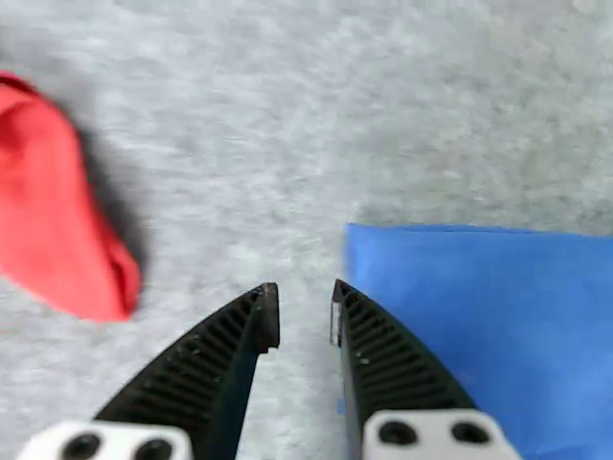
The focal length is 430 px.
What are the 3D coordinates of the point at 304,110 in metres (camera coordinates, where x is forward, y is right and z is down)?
(0.181, 0.004, -0.047)

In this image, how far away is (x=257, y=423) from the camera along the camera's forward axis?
208 mm

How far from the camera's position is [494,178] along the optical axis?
0.188 meters

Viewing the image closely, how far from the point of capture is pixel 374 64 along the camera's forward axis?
178mm

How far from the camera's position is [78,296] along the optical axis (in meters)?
0.172

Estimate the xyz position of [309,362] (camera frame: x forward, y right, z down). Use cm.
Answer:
(20.2, 0.7, 6.4)

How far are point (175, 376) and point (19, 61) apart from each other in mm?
155

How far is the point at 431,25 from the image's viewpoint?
0.576 feet

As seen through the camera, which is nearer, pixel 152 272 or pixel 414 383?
pixel 414 383

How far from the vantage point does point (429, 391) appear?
0.085 metres

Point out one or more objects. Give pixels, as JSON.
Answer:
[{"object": "folded blue cloth shirt", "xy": [480, 327]}]

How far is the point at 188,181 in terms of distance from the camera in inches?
7.30

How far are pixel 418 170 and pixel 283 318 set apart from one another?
8.8cm

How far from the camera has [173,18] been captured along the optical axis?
0.173 m

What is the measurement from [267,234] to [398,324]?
0.305ft

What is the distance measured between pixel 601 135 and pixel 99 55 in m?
0.211

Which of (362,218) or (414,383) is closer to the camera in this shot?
(414,383)
